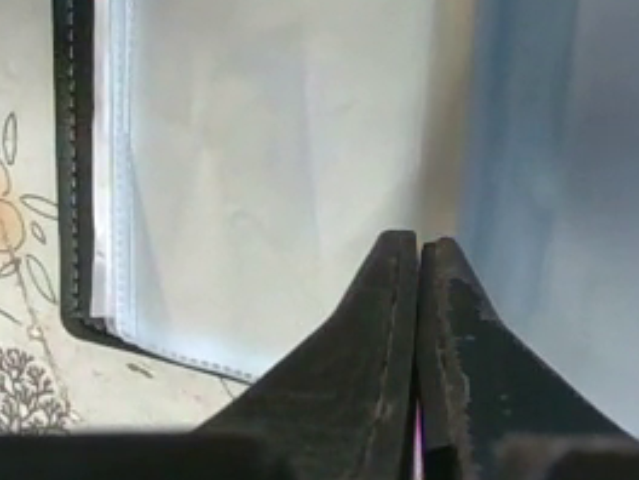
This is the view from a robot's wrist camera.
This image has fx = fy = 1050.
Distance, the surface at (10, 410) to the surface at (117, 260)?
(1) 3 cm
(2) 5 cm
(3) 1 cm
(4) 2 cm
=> 2
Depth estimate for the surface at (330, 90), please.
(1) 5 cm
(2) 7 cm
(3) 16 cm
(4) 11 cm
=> 3
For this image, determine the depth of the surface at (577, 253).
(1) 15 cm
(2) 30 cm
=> 1
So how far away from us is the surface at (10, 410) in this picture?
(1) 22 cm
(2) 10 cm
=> 1
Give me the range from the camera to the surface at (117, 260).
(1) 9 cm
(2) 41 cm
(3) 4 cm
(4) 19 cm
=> 4
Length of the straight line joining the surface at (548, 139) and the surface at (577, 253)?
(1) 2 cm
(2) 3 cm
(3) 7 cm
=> 1
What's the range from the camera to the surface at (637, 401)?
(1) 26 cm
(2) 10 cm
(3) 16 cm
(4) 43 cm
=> 3
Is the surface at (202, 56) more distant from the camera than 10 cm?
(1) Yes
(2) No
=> 1
